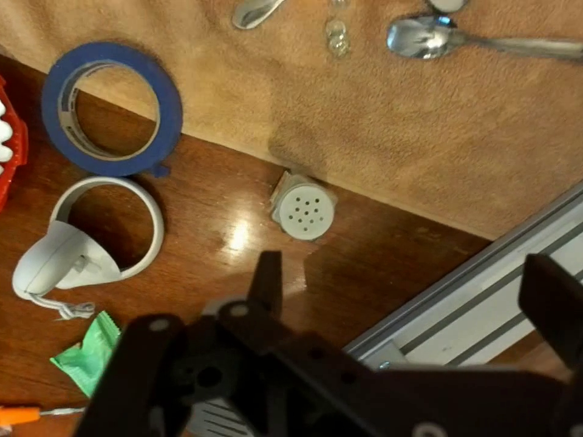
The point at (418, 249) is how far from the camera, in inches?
17.1 inches.
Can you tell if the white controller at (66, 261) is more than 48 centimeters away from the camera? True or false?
False.
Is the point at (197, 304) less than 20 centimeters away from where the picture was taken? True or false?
False.
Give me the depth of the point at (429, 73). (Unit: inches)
15.9 inches.
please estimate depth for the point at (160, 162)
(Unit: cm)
40.4 centimeters.
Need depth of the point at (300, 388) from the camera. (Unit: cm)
8.7 centimeters.
